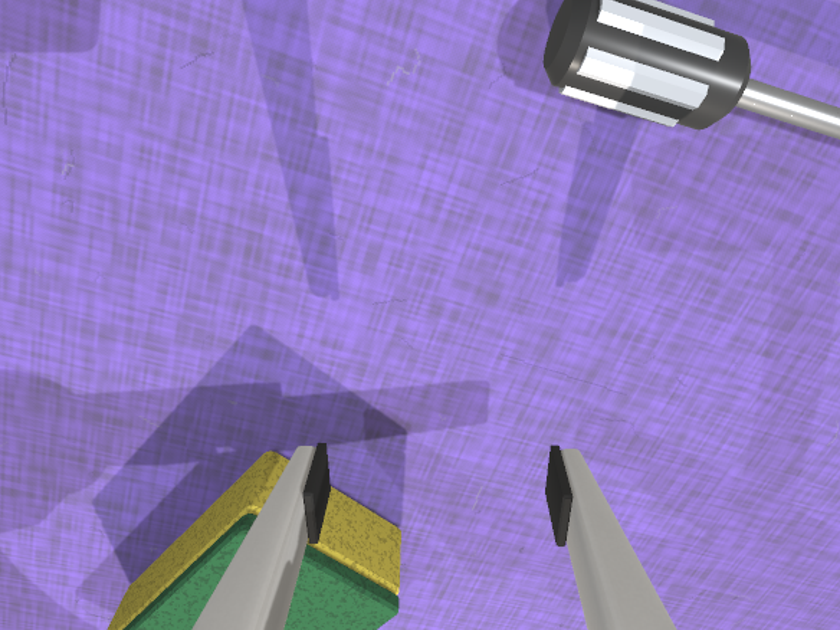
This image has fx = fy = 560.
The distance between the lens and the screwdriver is 122 millimeters.
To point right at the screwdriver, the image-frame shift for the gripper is up.
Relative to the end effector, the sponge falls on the left.
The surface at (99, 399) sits 111 millimeters from the gripper's fingertips.
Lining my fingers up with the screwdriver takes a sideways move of 53 millimeters right.
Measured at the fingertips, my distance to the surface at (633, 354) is 73 millimeters.
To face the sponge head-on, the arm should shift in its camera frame down.
